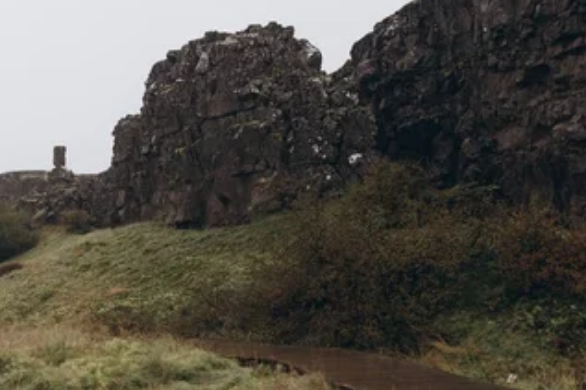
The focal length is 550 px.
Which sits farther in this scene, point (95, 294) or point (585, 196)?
point (95, 294)

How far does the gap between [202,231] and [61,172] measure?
106 ft

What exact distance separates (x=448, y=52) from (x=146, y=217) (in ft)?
66.7

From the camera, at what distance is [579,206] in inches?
685

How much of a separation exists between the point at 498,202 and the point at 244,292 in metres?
8.86

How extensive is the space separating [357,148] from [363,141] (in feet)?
1.31

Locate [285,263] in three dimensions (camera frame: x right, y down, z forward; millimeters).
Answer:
(-300, 2174, 17310)

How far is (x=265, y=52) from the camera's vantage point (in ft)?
95.9

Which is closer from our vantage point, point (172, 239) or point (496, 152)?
point (496, 152)

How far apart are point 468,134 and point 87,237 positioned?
2439 cm

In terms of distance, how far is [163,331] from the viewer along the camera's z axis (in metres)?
17.3

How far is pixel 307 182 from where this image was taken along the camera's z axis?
83.3ft

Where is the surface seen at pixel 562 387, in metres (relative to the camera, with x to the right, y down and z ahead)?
(4.60, 3.38, 10.25)

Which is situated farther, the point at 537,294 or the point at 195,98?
the point at 195,98

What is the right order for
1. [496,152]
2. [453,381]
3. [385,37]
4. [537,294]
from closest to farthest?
[453,381], [537,294], [496,152], [385,37]

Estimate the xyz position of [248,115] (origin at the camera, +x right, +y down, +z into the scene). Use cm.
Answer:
(-236, -399, 2793)

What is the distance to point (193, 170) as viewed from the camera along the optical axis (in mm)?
29396

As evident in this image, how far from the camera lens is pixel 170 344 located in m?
13.4

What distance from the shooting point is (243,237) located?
82.1ft

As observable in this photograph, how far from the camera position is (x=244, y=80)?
93.8 feet

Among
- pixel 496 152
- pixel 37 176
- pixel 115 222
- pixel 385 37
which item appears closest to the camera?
pixel 496 152

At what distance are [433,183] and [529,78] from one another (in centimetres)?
497

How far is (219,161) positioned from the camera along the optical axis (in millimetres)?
28410
